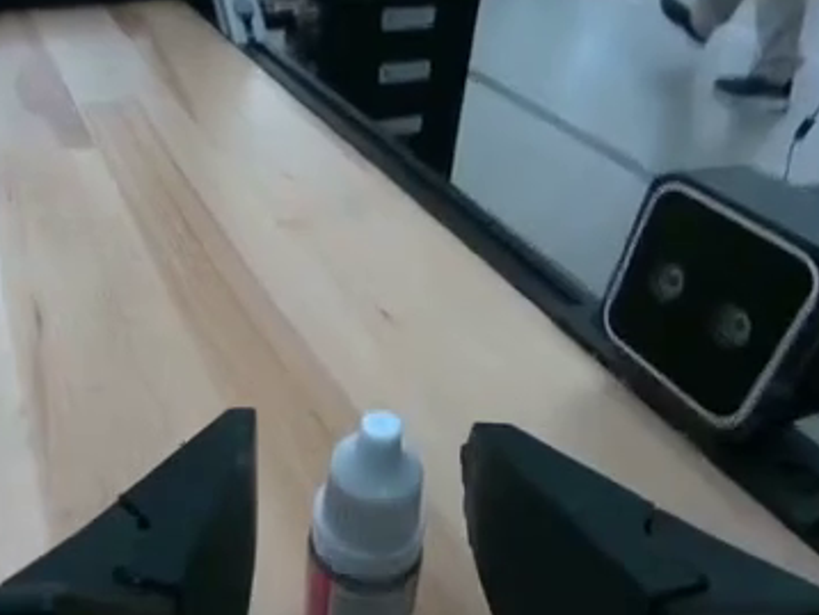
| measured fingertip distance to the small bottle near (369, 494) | 0.8 cm |
